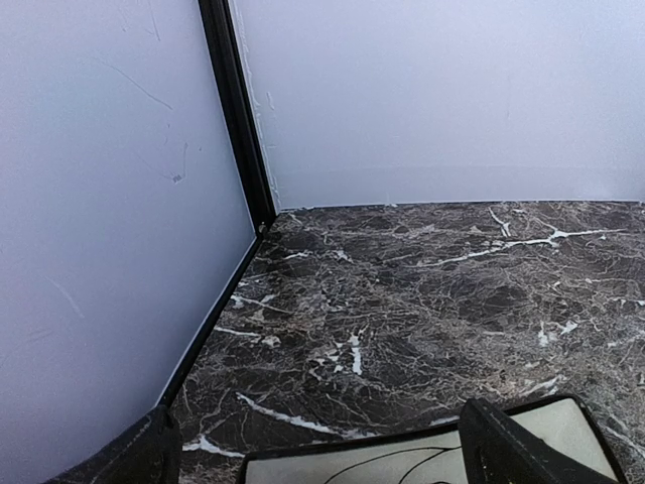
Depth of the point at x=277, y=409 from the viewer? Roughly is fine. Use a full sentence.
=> The distance between the lens and the point at x=277, y=409 is 22 cm.
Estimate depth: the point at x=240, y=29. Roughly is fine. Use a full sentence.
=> The distance between the lens and the point at x=240, y=29 is 39 cm.
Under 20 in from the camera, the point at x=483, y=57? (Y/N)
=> Y
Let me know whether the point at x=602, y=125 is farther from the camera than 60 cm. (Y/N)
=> N
